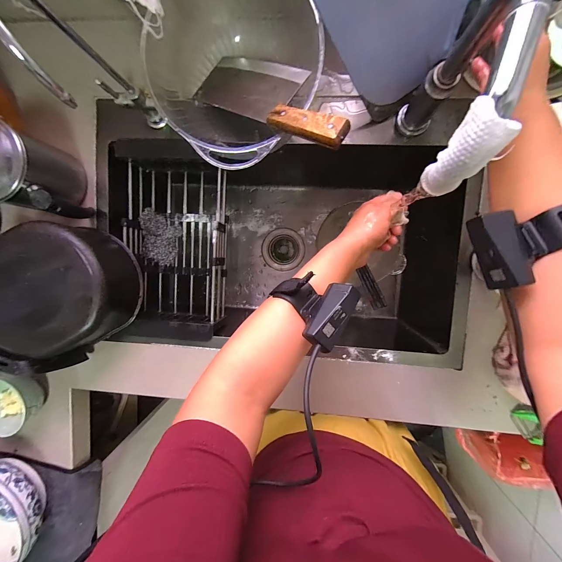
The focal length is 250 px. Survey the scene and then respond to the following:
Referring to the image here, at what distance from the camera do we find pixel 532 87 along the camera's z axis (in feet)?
0.782

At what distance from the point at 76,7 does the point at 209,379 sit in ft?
2.133

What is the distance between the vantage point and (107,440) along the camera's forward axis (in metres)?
0.818

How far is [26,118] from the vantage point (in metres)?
0.476

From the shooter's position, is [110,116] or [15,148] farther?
[110,116]

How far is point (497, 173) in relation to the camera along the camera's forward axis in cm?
26.9

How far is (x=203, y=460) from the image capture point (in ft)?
0.604

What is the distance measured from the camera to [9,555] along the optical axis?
499mm

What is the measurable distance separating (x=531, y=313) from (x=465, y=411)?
1.031 feet

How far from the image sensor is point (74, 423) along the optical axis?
0.514m

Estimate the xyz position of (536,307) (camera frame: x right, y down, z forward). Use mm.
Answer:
(225, 24, 222)

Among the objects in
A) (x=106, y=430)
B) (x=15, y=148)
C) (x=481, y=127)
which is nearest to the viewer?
(x=481, y=127)

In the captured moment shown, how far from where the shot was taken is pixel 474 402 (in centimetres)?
44.4

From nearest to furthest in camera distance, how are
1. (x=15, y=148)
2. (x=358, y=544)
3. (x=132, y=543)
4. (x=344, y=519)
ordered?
1. (x=132, y=543)
2. (x=358, y=544)
3. (x=344, y=519)
4. (x=15, y=148)

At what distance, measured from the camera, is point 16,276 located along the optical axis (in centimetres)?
37.6

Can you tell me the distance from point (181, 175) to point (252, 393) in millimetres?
481

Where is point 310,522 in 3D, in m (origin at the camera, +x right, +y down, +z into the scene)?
(0.028, 0.233, 0.244)

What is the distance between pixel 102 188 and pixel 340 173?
1.595 ft

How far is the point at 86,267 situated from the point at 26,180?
0.531 ft

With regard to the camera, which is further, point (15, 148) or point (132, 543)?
point (15, 148)

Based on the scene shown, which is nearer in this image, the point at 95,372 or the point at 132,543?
the point at 132,543

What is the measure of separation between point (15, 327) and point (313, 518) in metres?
0.477

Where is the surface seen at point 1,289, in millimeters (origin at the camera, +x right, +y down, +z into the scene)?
(-415, 13, 375)
